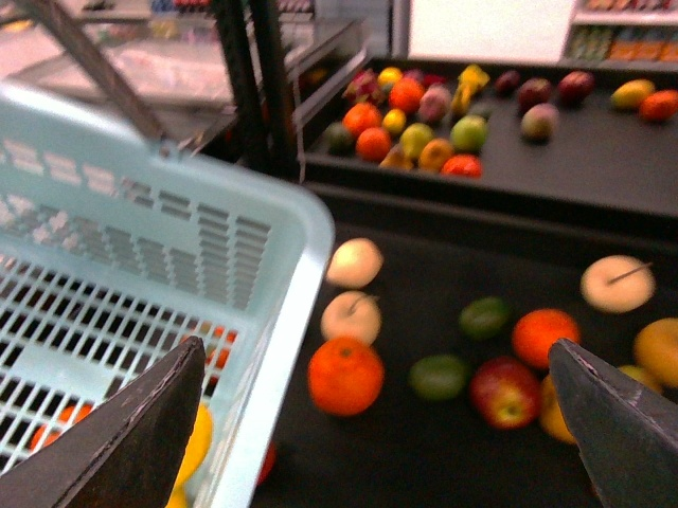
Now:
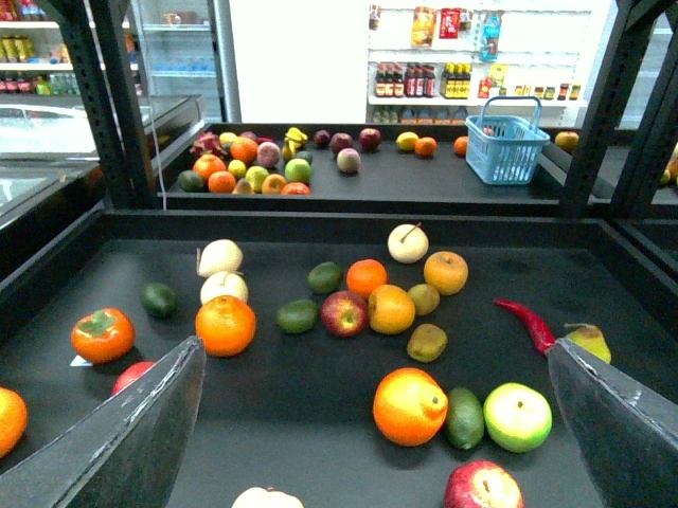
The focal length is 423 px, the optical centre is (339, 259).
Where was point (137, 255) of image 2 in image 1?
hidden
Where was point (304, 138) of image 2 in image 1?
[484, 81]
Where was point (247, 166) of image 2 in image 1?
[406, 120]
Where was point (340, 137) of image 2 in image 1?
[533, 86]
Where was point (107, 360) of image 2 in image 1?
hidden
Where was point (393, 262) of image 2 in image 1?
[587, 306]
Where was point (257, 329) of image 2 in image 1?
[385, 382]
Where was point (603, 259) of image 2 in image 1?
out of view
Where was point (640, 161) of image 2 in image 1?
out of view
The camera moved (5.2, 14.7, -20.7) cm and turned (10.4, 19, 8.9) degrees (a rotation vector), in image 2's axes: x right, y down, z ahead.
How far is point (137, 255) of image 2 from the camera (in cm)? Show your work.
In image 1: hidden, so can't triangulate
Depth ≈ 95.8 cm
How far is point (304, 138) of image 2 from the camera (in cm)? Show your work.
In image 1: (484, 81)
Lens distortion: small
Without the rotation = (484, 81) rotated by (-10.4, -19, -8.9) degrees = (314, 164)
Shift in y = 164 − 138 = 26 px
Pixels from centre = 164 − 259 = -95 px
Depth = (focal length × move down − pixels from centre × move ahead) ÷ shift = (423 × 14.7 − (-95) × (-20.7)) ÷ 26 = (6218.1 − 1966.5) ÷ 26 = 4251.6 ÷ 26 = 163.5 cm
